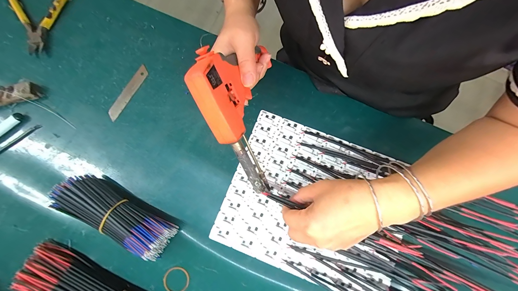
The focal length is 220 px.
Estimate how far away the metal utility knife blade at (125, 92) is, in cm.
34.6
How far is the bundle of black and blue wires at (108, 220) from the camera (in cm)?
28.5
